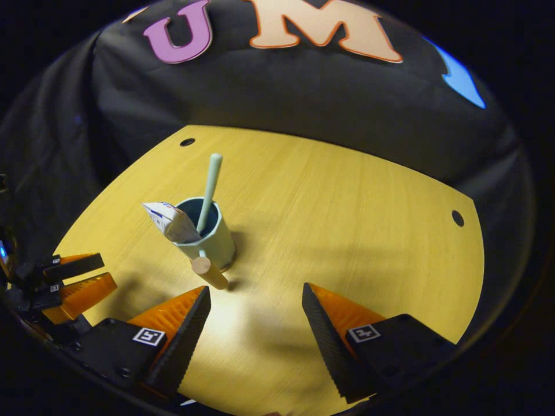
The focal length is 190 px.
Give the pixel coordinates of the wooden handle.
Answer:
(209, 273)

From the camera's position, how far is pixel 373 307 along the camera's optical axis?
0.213 m

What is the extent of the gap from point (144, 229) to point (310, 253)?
33.2 cm

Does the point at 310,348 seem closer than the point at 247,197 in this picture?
Yes

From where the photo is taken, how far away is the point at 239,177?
406 millimetres

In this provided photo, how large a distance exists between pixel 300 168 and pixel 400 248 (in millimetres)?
291

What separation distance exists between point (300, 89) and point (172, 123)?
470 millimetres

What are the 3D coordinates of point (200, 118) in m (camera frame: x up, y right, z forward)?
(0.333, -0.235, 0.496)

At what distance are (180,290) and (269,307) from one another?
0.144 meters

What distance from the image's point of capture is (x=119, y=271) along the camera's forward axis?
24.4cm

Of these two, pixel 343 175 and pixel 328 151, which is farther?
pixel 328 151

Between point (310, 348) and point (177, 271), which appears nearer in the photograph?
point (310, 348)

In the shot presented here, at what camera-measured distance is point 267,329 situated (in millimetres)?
203

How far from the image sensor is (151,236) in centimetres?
30.3

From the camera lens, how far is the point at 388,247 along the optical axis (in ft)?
0.915

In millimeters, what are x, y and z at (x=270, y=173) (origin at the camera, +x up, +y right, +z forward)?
(90, -15, 414)

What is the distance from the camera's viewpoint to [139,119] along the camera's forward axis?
1.642ft

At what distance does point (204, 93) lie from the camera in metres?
0.412
